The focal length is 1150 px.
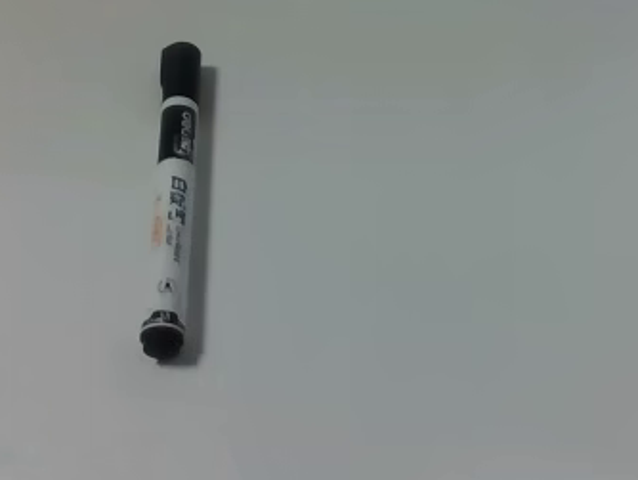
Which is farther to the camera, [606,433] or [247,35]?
[247,35]

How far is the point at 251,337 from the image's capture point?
0.414 m

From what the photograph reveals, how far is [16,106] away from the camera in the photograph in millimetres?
484

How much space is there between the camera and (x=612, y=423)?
39.0 centimetres

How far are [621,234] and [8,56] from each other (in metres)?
0.270

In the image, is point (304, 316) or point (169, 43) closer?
point (304, 316)

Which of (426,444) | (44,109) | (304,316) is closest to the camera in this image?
(426,444)

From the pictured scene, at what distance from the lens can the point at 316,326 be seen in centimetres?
41.6

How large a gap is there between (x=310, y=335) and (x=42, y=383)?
9.4 centimetres

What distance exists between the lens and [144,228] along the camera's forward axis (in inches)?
17.49

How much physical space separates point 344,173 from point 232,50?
0.279 ft

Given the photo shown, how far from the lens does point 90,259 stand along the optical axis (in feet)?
1.433

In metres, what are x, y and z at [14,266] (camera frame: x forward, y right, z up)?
(0.436, -0.114, -0.010)

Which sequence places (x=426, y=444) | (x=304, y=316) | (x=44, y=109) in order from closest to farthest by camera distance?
(x=426, y=444)
(x=304, y=316)
(x=44, y=109)

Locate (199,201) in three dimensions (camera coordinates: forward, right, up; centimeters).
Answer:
(45.0, -4.7, 1.5)

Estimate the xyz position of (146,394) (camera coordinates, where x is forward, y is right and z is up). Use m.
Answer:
(0.402, -0.059, -0.053)

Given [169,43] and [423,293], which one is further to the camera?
[169,43]

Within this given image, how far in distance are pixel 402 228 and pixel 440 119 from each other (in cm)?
5.9

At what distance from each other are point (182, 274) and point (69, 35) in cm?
15.0

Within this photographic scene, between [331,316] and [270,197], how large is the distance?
60 millimetres

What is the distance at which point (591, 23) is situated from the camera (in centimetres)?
50.3

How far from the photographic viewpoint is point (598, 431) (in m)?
0.388

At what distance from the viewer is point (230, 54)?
0.498m
